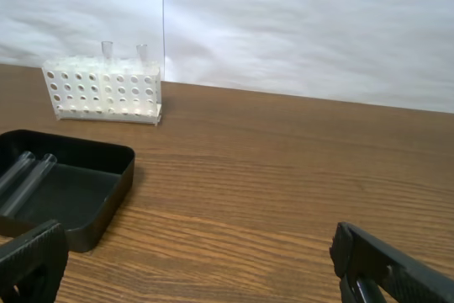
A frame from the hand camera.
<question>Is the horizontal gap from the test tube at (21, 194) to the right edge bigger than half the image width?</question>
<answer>yes</answer>
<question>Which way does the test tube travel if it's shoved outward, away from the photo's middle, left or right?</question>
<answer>left</answer>
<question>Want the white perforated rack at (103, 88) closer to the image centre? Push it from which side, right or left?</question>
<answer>left</answer>
